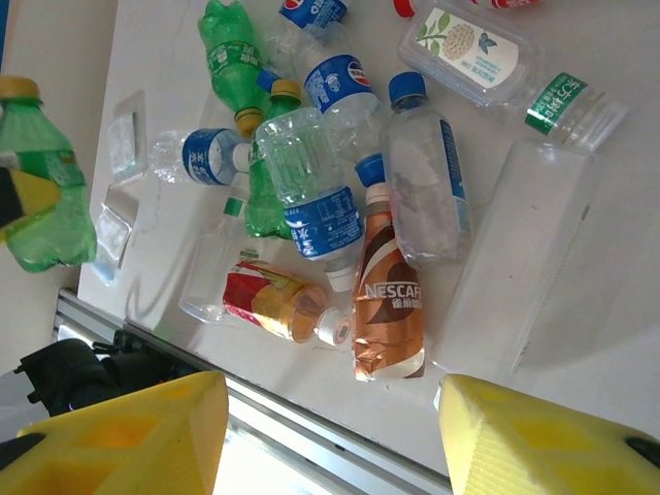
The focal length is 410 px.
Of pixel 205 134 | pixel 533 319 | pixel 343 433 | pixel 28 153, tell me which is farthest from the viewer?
pixel 205 134

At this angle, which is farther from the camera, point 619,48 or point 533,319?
point 619,48

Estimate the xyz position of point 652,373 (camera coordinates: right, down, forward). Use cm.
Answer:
(21.4, 8.3, 26.4)

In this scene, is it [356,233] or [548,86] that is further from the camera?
[356,233]

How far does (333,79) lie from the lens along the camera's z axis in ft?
1.153

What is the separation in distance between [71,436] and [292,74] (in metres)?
0.391

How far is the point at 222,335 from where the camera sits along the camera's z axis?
0.494 m

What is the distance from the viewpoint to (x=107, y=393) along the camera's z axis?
18.33 inches

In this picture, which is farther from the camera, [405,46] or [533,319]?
[405,46]

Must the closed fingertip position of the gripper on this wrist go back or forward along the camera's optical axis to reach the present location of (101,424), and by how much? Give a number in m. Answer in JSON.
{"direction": "back", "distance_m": 0.024}

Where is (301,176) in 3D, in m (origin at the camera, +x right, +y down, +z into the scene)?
(-0.022, -0.059, 0.339)

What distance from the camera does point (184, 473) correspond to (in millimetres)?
69

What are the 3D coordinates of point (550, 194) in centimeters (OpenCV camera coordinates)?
(14.1, -3.4, 25.6)

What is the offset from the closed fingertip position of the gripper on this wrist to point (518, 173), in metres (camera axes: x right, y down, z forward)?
(0.125, -0.083, 0.174)

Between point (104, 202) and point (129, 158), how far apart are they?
98 millimetres

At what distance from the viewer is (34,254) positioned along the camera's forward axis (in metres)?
0.333

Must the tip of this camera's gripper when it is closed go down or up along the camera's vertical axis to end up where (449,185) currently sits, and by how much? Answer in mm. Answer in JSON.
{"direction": "up", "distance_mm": 80}

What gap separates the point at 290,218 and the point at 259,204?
0.058 m

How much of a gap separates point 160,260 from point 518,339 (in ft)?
1.567

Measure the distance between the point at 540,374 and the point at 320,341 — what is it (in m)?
0.202

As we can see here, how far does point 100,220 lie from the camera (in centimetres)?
66.4

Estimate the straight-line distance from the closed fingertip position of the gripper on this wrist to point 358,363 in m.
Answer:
0.231

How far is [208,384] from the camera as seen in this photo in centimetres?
8.3

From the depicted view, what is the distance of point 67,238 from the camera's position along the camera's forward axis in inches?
13.45

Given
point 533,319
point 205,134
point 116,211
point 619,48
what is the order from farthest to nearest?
1. point 116,211
2. point 205,134
3. point 619,48
4. point 533,319

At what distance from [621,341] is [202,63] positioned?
0.555 metres

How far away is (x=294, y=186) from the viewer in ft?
1.116
